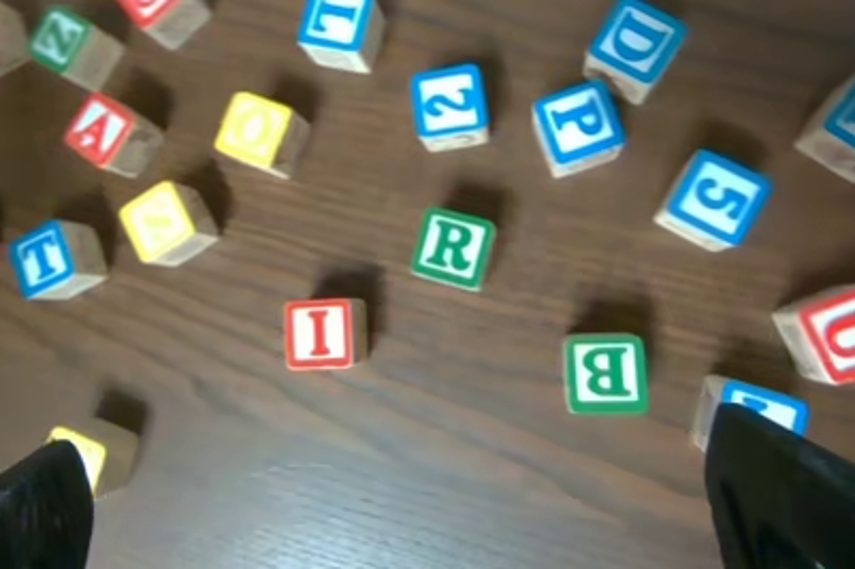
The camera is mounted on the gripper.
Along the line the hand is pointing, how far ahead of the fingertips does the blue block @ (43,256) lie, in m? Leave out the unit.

0.228

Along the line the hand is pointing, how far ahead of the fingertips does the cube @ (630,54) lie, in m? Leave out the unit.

0.221

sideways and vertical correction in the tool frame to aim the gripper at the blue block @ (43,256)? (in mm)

left by 163 and down by 80

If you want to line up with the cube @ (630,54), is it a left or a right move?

right

